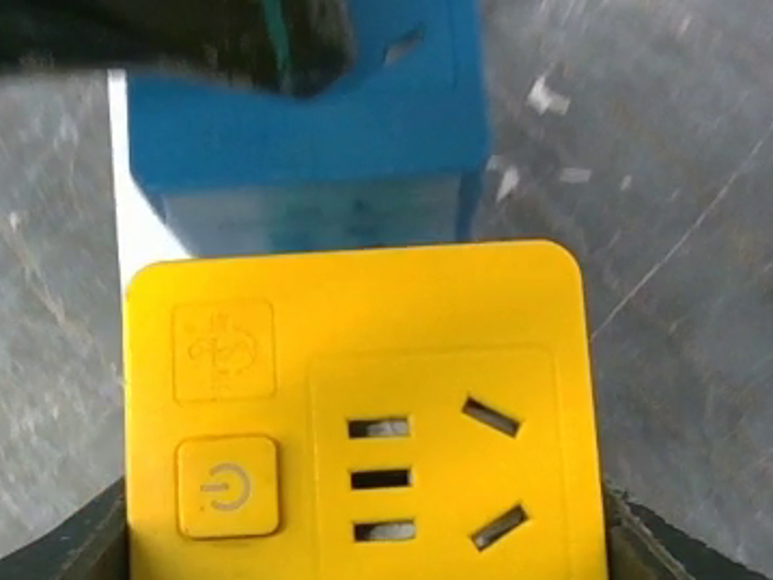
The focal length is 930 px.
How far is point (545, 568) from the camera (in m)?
0.114
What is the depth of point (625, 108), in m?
0.242
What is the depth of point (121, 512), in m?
0.118
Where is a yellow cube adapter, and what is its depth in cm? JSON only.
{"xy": [367, 509], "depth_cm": 11.4}
